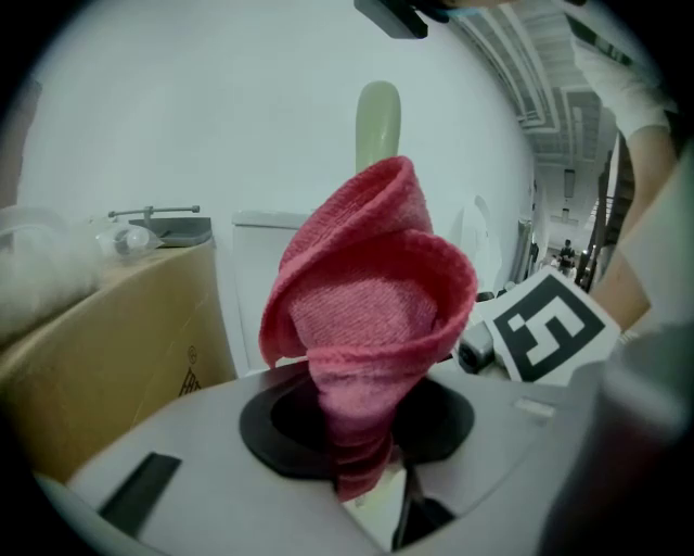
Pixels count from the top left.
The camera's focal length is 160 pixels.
camera-nearest of the cloth at [369, 304] and the spot at pixel [239, 149]:
the cloth at [369, 304]
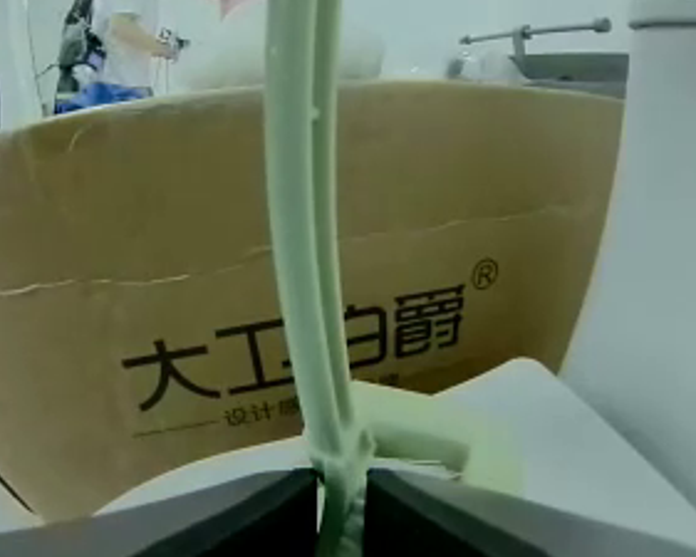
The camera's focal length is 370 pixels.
camera-nearest of the spot at pixel [625, 392] and the spot at pixel [387, 283]:
the spot at pixel [625, 392]
